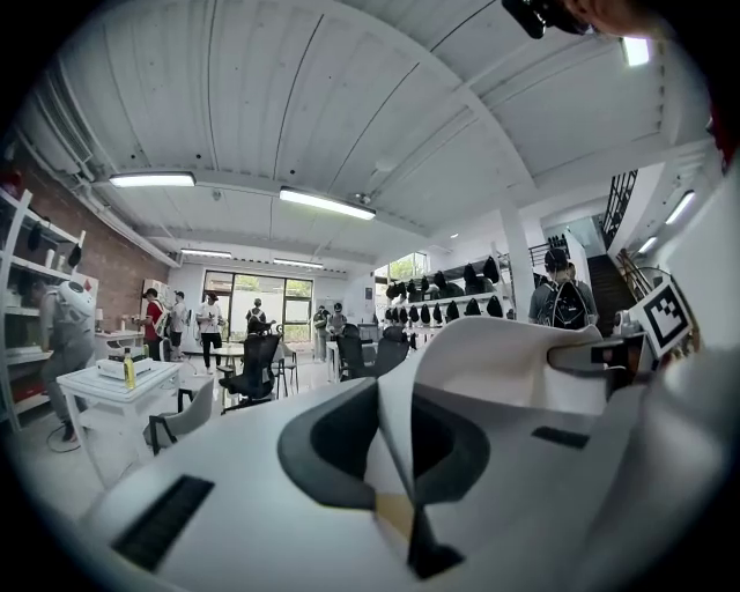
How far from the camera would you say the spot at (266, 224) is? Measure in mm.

Around 2781 mm.

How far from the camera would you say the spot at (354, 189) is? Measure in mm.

Around 2104 mm.

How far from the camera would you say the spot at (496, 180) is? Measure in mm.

Around 1757 mm.

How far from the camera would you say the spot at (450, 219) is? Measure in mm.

Around 2634 mm.

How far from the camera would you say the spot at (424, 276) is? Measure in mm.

Around 2461 mm.

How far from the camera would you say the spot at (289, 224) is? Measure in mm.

Around 2873 mm.

